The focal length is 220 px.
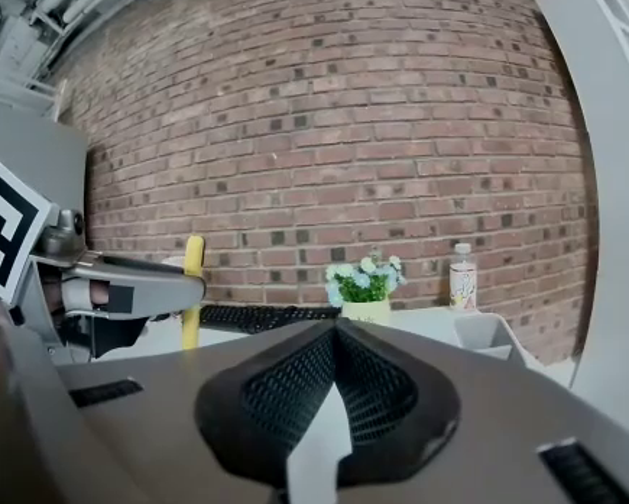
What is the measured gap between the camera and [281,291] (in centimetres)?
68.1

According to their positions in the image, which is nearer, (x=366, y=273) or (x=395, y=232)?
(x=366, y=273)

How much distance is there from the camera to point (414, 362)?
0.071 meters

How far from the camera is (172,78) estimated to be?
2.070ft

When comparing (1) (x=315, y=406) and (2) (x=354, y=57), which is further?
(2) (x=354, y=57)

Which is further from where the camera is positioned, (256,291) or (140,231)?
(140,231)

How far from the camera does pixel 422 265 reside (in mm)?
589

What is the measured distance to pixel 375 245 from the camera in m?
0.605

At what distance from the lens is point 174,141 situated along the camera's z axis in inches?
26.35

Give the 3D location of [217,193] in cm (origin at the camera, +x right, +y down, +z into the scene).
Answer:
(-31.7, -18.1, 66.7)

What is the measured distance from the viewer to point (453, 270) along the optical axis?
1.644 ft

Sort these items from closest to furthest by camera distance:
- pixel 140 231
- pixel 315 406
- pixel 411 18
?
pixel 315 406 → pixel 411 18 → pixel 140 231

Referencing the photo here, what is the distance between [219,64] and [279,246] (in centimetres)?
69.8

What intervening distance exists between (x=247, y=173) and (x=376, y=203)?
0.401 metres

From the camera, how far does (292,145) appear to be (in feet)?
1.957

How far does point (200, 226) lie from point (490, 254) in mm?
930

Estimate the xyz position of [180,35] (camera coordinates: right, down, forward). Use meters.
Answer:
(-0.620, -0.889, 0.593)

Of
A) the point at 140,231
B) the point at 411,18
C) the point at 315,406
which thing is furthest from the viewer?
the point at 140,231

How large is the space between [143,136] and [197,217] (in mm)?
446

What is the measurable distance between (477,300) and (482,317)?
0.345 meters

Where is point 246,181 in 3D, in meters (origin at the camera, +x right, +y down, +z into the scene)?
(-0.214, -0.211, 0.642)

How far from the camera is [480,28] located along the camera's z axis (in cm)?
39.2

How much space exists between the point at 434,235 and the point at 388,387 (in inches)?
23.44
